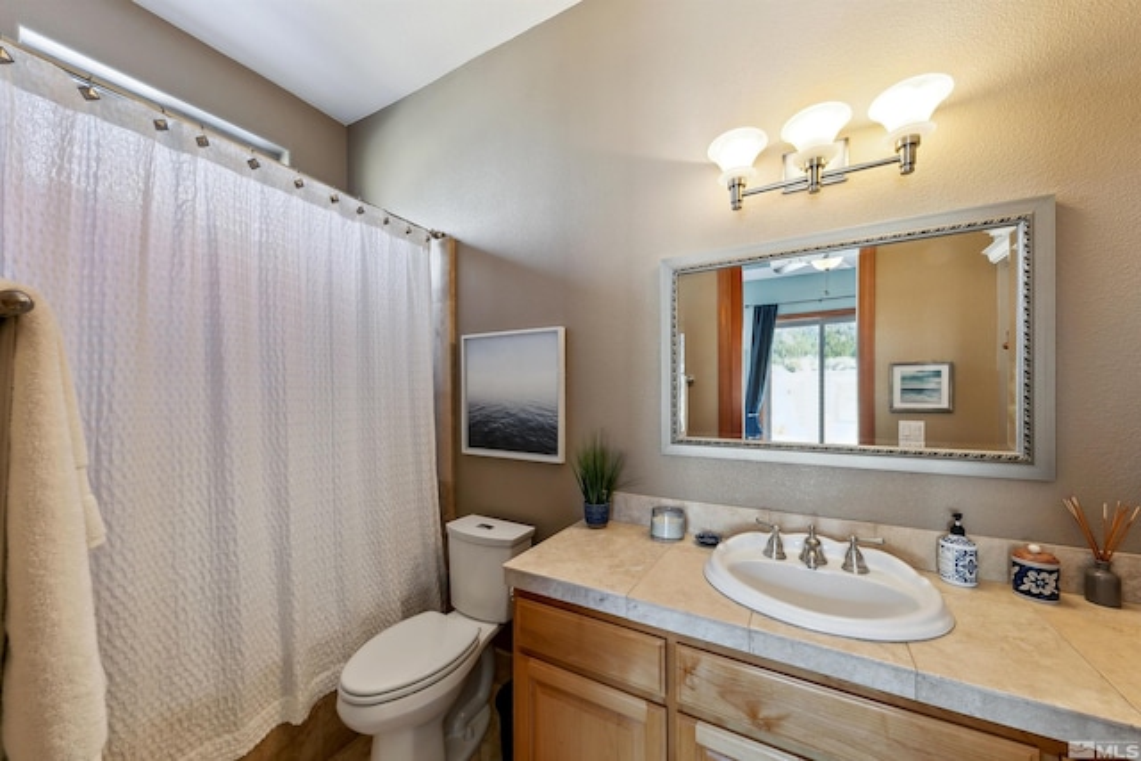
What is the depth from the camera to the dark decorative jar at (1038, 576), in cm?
95.3
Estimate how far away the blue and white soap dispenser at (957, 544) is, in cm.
102.1
